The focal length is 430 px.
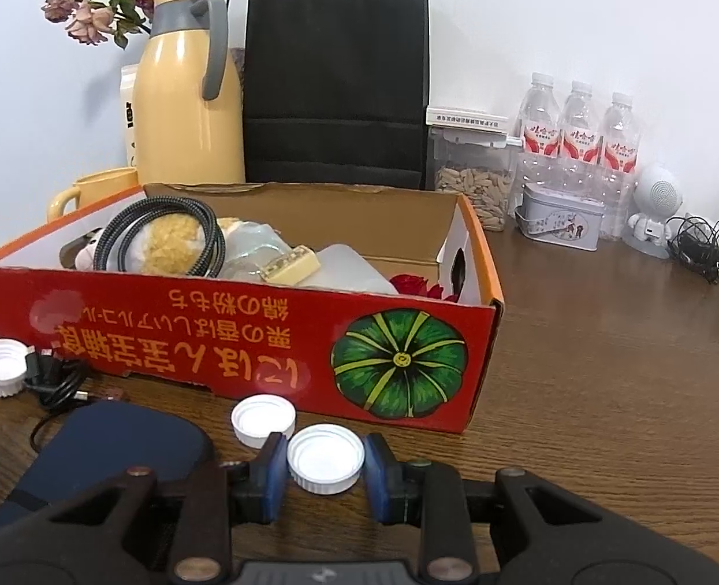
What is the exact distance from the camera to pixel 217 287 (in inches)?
7.05

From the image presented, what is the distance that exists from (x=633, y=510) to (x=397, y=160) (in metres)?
0.476

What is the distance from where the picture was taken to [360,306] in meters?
0.173

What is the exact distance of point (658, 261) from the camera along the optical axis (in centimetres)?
51.3

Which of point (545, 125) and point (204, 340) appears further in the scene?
point (545, 125)

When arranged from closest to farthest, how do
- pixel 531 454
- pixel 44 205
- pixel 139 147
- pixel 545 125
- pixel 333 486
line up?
1. pixel 333 486
2. pixel 531 454
3. pixel 139 147
4. pixel 545 125
5. pixel 44 205

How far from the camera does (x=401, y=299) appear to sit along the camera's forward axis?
0.169 metres

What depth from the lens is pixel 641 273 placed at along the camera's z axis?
454mm

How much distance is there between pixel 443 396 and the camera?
0.187 metres

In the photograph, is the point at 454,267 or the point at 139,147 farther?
the point at 139,147

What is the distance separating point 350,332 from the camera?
7.06 inches

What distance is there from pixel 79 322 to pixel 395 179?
43.0 cm

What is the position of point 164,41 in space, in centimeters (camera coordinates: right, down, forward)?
(-21.8, -30.4, 40.6)

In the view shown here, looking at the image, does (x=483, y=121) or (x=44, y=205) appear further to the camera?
(x=44, y=205)

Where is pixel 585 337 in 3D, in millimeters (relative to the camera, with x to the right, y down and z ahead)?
(174, 30, 295)

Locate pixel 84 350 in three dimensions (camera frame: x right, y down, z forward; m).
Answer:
(-0.162, 0.031, 0.215)

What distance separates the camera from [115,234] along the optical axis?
0.254m

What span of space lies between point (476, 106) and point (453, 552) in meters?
0.644

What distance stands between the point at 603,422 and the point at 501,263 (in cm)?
24.4

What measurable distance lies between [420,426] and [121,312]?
0.527ft

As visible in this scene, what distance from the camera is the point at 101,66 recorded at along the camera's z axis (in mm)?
671

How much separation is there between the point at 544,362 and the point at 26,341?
0.347 meters

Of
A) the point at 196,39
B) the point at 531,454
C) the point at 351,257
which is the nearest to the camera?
the point at 531,454
